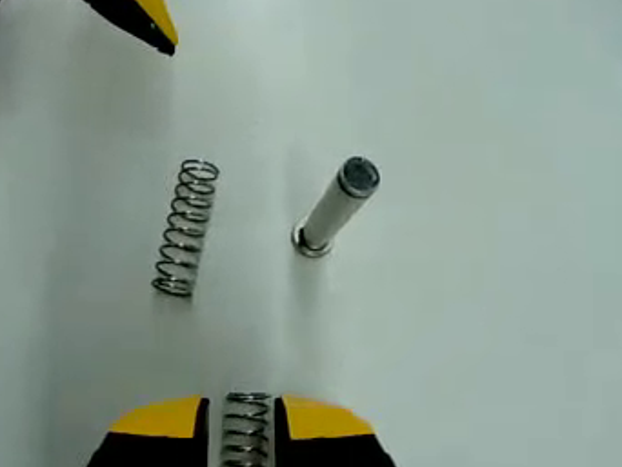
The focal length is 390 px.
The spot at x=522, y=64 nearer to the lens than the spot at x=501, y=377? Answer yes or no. No.
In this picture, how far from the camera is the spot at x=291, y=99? 0.175 metres.
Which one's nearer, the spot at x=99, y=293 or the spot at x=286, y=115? The spot at x=99, y=293.
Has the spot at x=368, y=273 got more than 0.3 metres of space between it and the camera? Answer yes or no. No.
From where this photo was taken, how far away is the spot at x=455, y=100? 0.202 metres.
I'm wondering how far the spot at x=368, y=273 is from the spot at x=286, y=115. 0.080 metres.
